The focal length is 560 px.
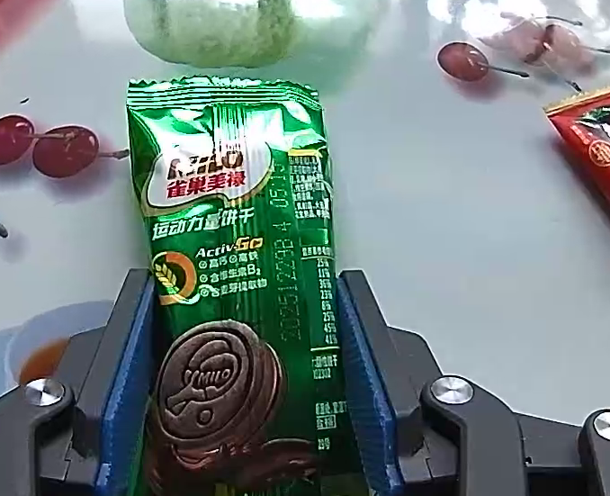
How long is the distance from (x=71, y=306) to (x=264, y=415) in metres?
0.056

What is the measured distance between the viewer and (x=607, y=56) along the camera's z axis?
0.192 meters

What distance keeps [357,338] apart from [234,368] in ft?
0.086

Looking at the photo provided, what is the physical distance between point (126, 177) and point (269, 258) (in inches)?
2.04

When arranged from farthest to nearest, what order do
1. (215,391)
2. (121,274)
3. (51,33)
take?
(51,33) > (121,274) > (215,391)

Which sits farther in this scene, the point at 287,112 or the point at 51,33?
the point at 51,33

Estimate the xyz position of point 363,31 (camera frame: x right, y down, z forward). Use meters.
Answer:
(0.021, -0.073, 0.178)

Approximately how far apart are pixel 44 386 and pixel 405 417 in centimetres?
5.6

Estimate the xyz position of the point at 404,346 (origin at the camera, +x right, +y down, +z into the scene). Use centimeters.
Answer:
(1.8, 1.8, 9.9)

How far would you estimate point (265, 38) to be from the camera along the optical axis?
0.562 ft

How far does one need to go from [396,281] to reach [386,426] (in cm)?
6.5

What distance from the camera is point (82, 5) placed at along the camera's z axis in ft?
0.556

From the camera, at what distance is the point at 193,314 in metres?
0.113

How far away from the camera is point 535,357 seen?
136 mm

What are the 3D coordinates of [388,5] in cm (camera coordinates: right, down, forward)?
(3.2, -8.6, 18.6)

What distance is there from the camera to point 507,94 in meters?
0.174

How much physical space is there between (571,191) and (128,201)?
0.132 metres

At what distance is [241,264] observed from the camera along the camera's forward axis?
0.118 metres

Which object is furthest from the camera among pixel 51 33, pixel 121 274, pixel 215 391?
pixel 51 33

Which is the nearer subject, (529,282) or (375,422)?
(375,422)

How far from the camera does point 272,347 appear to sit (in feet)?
0.368

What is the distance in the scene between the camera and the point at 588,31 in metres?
0.197
